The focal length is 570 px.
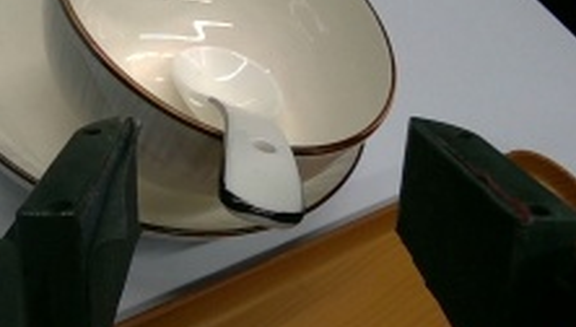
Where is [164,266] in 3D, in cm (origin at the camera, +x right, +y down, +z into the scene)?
(-4.6, 3.8, 20.7)

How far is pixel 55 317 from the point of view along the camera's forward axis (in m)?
0.071

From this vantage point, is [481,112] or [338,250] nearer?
[338,250]

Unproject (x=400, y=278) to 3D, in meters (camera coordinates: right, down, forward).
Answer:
(0.044, 0.046, 0.238)

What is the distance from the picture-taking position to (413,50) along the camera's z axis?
0.355 m

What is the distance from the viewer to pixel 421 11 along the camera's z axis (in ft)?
1.273

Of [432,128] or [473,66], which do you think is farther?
[473,66]

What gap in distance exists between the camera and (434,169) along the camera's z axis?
0.310ft

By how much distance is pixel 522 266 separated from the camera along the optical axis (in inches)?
3.02

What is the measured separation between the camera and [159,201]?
19.4 cm

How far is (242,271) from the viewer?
0.704 feet

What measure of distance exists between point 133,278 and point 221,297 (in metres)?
0.032

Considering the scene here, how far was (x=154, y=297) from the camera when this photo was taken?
198 millimetres

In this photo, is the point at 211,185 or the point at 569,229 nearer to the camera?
the point at 569,229

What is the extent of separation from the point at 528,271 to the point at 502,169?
1.7cm

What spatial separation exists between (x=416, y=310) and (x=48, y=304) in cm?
18.3

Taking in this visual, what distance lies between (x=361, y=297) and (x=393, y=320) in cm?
1.4

